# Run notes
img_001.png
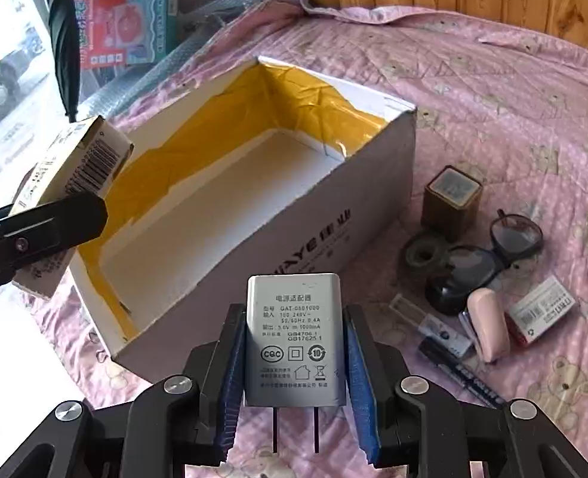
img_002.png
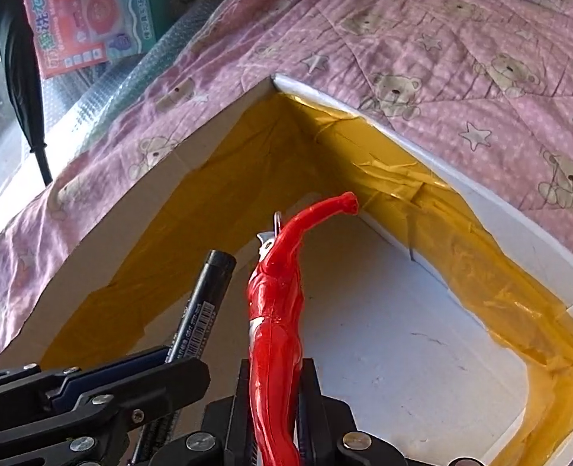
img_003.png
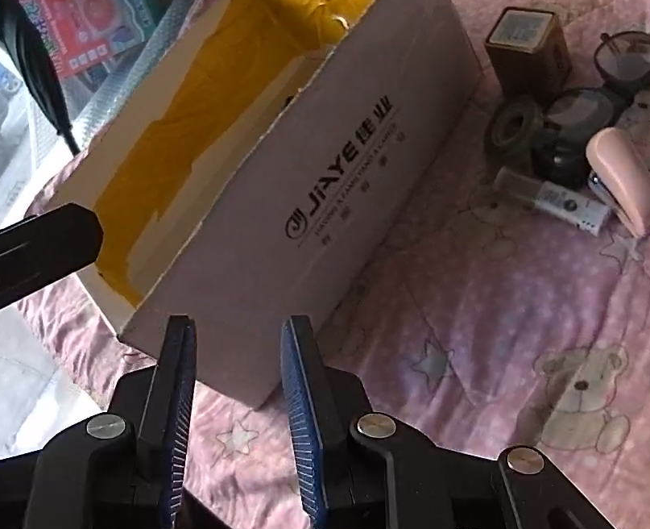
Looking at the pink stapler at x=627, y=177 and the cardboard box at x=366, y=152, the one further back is the cardboard box.
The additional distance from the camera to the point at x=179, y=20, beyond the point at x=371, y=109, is 18.0 inches.
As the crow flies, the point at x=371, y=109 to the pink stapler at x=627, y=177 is 6.2 inches.
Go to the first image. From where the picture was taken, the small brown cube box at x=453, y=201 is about 12.6 inches away.
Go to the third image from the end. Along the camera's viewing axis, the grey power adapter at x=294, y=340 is 4.2 inches out.
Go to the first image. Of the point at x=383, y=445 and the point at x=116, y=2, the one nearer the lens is the point at x=383, y=445.
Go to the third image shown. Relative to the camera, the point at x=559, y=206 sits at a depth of 10.8 inches.
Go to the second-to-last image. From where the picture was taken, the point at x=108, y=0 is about 18.8 inches away.
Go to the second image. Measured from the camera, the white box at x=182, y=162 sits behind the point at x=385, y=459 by 5.2 inches.
